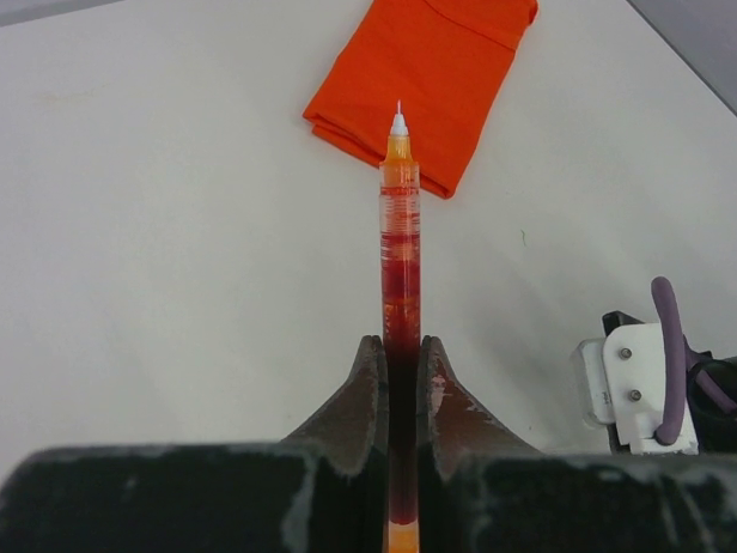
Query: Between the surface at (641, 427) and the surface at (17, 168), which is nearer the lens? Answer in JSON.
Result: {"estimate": "surface at (641, 427)"}
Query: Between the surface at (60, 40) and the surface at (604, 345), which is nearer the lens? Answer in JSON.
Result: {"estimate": "surface at (604, 345)"}
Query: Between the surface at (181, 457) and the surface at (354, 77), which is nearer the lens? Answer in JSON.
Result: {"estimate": "surface at (181, 457)"}
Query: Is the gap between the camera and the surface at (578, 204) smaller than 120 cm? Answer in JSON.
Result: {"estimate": true}
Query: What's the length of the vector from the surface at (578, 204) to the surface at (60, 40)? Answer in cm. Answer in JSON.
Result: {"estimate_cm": 49.5}
